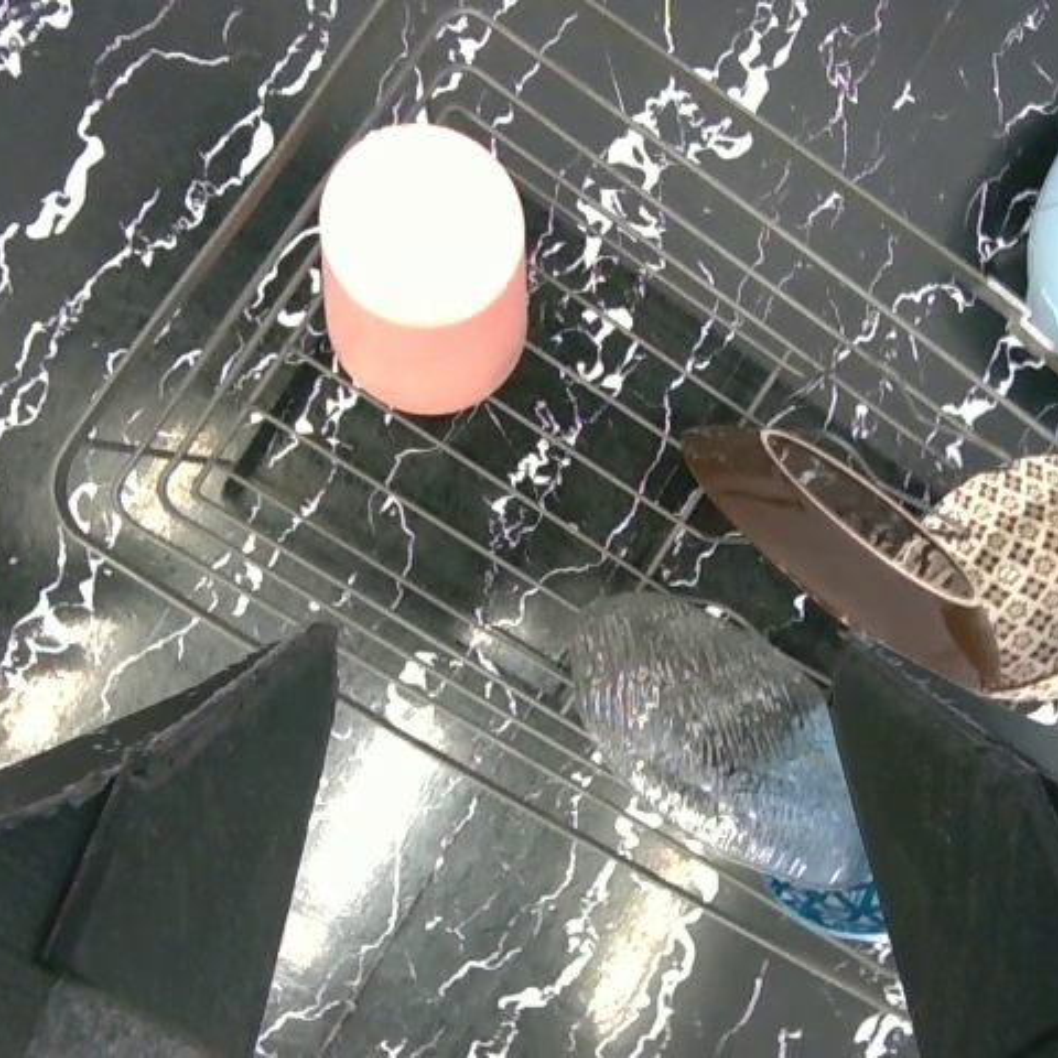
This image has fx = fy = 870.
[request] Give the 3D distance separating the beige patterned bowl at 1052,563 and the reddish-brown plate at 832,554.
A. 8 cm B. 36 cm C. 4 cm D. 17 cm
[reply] D
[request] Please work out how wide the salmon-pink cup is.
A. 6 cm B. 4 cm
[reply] A
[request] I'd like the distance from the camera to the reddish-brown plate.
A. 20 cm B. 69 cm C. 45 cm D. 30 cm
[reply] D
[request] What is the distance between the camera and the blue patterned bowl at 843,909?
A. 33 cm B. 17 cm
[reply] A
